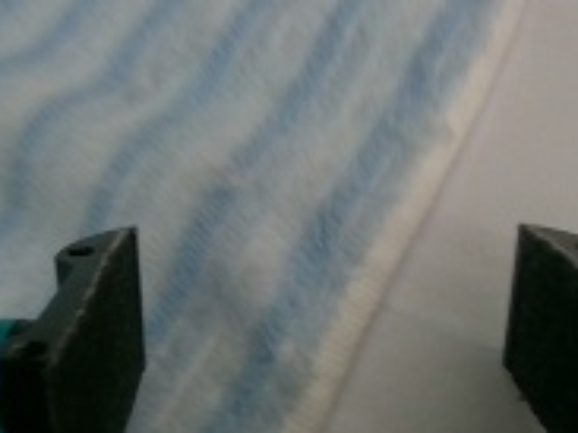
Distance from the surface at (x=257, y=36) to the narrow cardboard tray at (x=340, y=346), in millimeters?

This photo doesn't show any narrow cardboard tray.

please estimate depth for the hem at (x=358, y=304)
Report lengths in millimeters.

~113mm

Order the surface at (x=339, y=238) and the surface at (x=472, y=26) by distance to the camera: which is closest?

the surface at (x=339, y=238)

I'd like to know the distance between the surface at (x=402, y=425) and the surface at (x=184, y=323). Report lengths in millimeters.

~39mm

